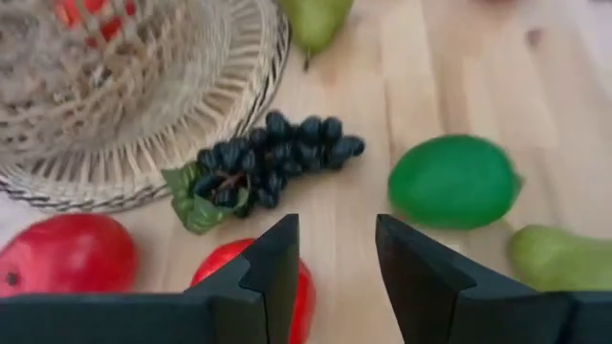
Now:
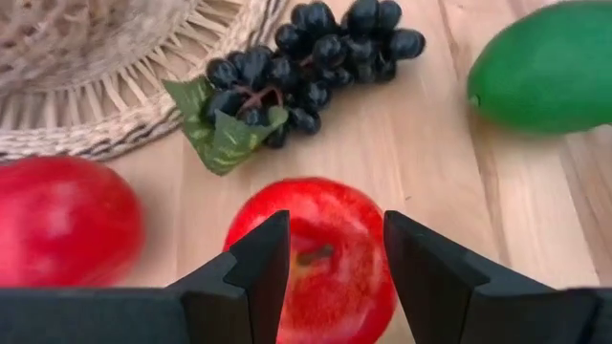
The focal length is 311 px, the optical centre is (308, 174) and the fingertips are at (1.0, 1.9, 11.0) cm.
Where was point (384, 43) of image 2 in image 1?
[329, 147]
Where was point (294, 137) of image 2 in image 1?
[257, 209]
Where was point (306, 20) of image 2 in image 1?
[270, 128]
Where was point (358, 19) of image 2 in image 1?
[306, 133]
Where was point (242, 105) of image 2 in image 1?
[219, 185]
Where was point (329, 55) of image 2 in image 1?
[282, 158]
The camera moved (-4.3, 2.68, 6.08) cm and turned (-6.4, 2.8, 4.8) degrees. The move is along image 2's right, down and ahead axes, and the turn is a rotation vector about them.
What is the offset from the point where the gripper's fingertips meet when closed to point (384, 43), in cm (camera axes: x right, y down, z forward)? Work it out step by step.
Match in image 1: (329, 147)
Lens distortion: small
Corrected for the turn = (329, 147) rotated by (6.4, -2.8, -4.8) degrees = (310, 111)
Disparity in x = 310 - 384 = -74 px
Pixels from centre = 310 - 308 = 2 px
Depth = (focal length * move right - pixels from centre * move ahead) / disparity = (311 * (-4.3) - 2 * 6.08) / (-74) = (-1337.3 - 12.16) / (-74) = -1349.46 / (-74) = 18.2 cm
Right of the camera = (x - centre x) * depth / focal length = (384 - 308) * 18.2 / 311 = 4.4 cm
Down from the camera = (y - centre y) * depth / focal length = (43 - 174) * 18.2 / 311 = -7.7 cm
Offset = (right, down, depth) - fingertips = (4.4, -7.7, 18.2) - (1.0, 1.9, 11.0) = (3.4, -9.6, 7.2) cm
Between the fingers? no
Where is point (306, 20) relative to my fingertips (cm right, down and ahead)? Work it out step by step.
Match in image 1: (270, 128)
Lens distortion: small
Corrected for the turn = (270, 128) rotated by (6.4, -2.8, -4.8) degrees = (248, 95)
Disparity in y = 95 - 20 = 75 px
Pixels from centre = 95 - 174 = -79 px
Depth = (focal length * move down - pixels from centre * move ahead) / disparity = (311 * 2.68 - (-79) * 6.08) / 75 = (833.48 - (-480.32)) / 75 = 1313.8 / 75 = 17.5 cm
Right of the camera = (x - centre x) * depth / focal length = (306 - 308) * 17.5 / 311 = -0.1 cm
Down from the camera = (y - centre y) * depth / focal length = (20 - 174) * 17.5 / 311 = -8.7 cm
Offset = (right, down, depth) - fingertips = (-0.1, -8.7, 17.5) - (1.0, 1.9, 11.0) = (-1.1, -10.6, 6.5) cm
Between the fingers? no
